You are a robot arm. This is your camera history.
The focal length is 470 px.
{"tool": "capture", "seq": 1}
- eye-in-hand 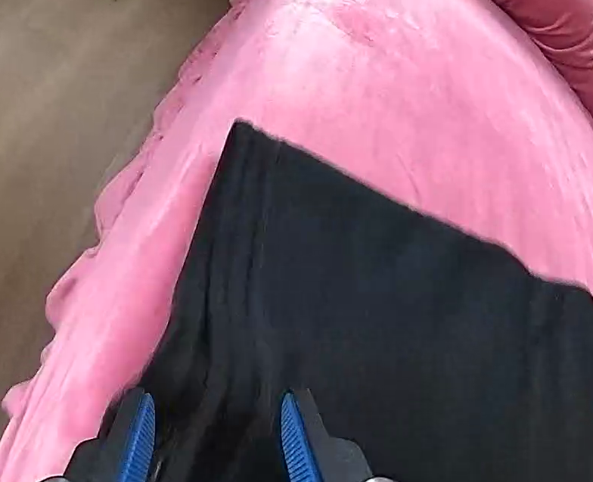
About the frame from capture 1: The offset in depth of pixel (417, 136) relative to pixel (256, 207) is 137 mm.
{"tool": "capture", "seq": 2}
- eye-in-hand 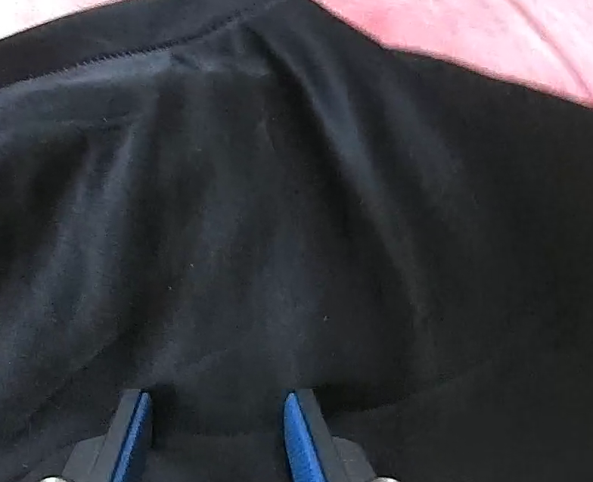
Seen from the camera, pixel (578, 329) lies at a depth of 156 mm.
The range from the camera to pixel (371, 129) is 155 mm.
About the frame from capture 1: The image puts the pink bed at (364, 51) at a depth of 381 mm.
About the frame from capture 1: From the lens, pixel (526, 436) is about 253 mm away.
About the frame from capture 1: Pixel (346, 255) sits 231 mm from the camera.
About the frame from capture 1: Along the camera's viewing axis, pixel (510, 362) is 267 mm out.
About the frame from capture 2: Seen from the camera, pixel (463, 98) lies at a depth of 178 mm.
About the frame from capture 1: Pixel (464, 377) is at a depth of 238 mm.
